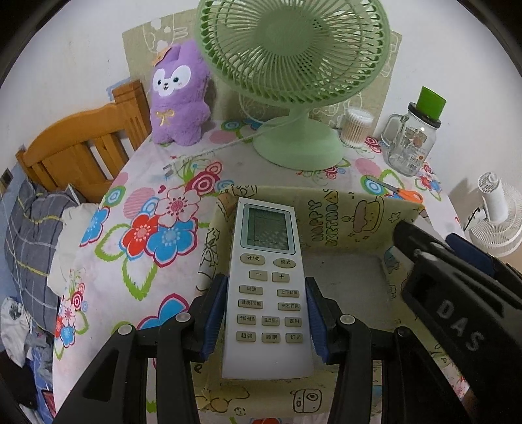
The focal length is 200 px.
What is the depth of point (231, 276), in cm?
10.3
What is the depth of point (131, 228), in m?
0.247
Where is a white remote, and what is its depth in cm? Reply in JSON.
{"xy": [265, 287], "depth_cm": 10.2}
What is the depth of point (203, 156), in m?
0.334
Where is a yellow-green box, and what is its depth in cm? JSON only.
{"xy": [356, 215], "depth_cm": 16.7}
